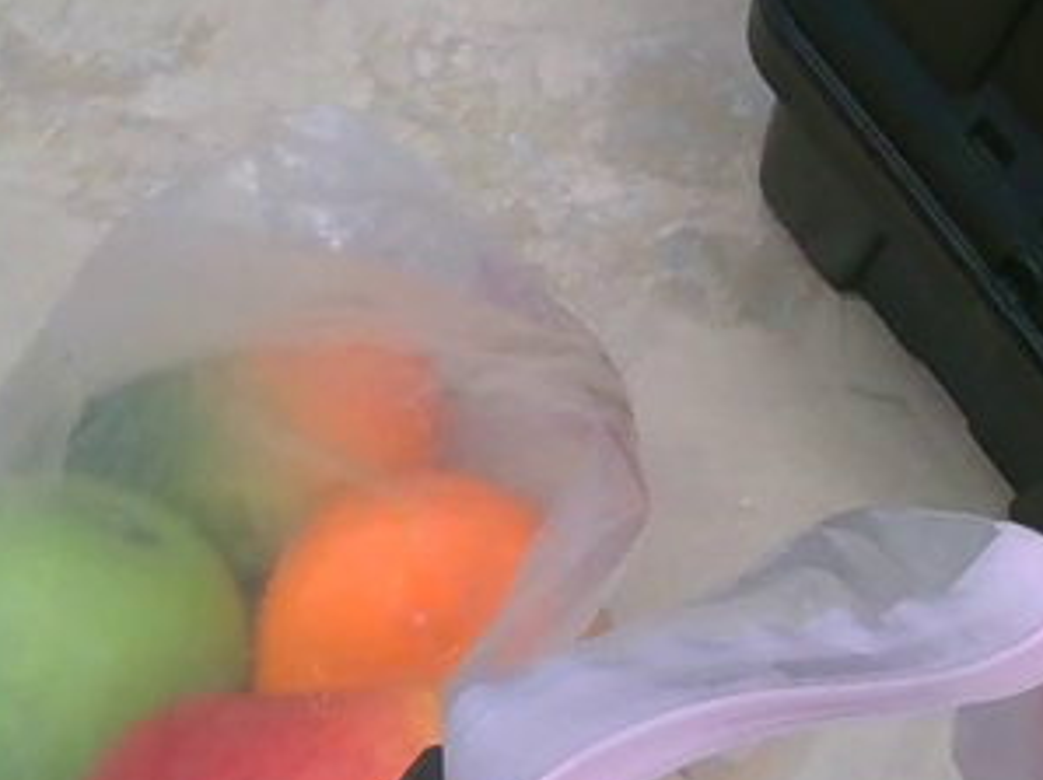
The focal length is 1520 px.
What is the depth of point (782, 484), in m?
0.416
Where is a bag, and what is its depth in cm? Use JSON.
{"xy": [288, 578], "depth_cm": 33.1}
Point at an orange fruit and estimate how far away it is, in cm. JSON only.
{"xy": [404, 561], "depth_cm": 32.8}
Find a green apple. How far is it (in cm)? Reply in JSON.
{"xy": [54, 627], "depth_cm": 30.7}
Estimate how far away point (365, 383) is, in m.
0.401
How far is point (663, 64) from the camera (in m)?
0.441
